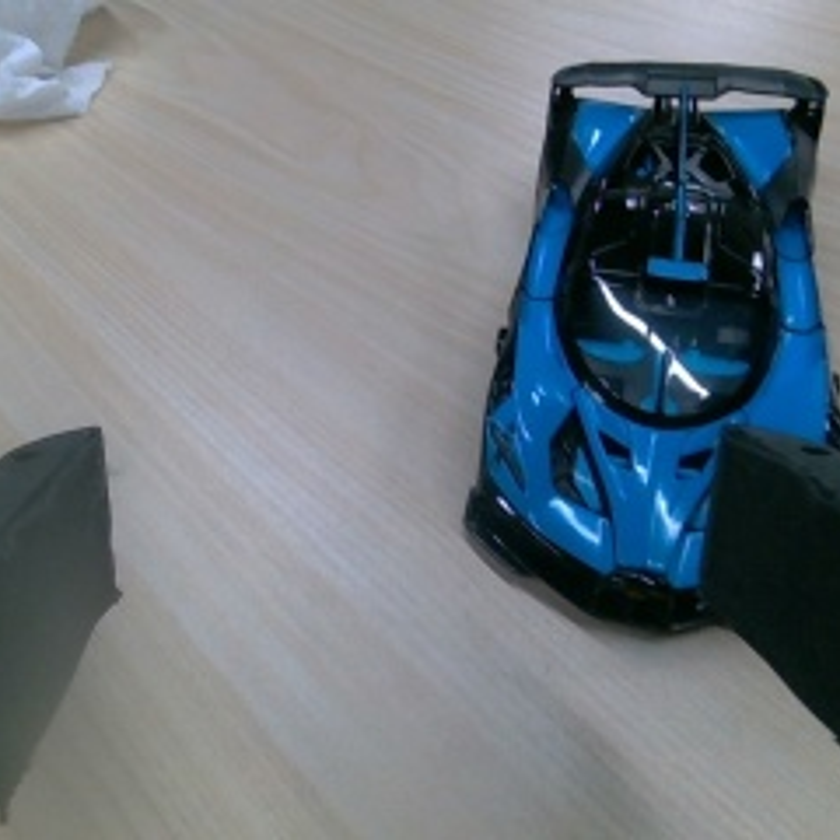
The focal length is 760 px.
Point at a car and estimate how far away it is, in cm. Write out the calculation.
Position in the image: (663, 348)
Opposite edges: (513, 310), (826, 367)
Apparent size = √((826 − 513)² + (367 − 310)²) = 318 px
Physical size ≈ 6.3 cm
Distance from the camera = focal length × physical size / apparent size = 760 × 6.3 / 318 = 15.1 cm
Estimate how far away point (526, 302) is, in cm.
16.8
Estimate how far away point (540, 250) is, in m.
0.178
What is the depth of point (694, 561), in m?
0.137
